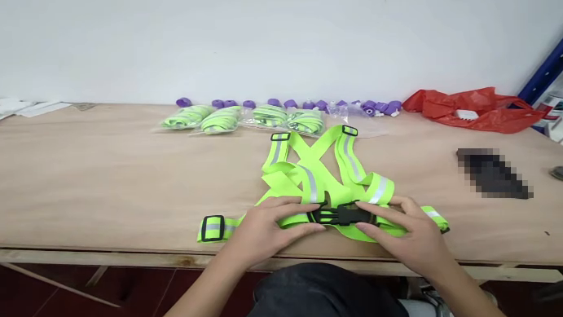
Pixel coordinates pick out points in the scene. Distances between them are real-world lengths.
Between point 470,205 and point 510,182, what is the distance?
110 millimetres

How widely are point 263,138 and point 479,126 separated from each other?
23.46 inches

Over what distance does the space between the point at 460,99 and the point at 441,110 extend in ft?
0.362

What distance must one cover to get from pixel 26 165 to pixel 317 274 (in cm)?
64.3

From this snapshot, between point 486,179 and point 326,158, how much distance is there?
30.7 centimetres

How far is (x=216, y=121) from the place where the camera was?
655mm

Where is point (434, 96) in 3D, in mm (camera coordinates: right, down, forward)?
(426, -229, 674)

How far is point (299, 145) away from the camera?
1.920 ft

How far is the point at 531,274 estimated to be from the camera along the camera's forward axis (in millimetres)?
454

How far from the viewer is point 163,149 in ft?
1.934

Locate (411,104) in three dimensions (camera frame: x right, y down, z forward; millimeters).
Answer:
(397, -219, 739)

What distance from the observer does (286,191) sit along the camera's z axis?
435mm

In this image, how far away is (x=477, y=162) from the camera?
1.581 feet

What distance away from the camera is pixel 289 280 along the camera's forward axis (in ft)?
1.234

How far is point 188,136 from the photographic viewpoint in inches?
25.29

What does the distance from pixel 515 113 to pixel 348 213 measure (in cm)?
70.2

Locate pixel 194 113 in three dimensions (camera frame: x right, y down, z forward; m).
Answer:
(-0.237, -0.164, 0.686)

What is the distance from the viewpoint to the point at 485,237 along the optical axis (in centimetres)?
38.4
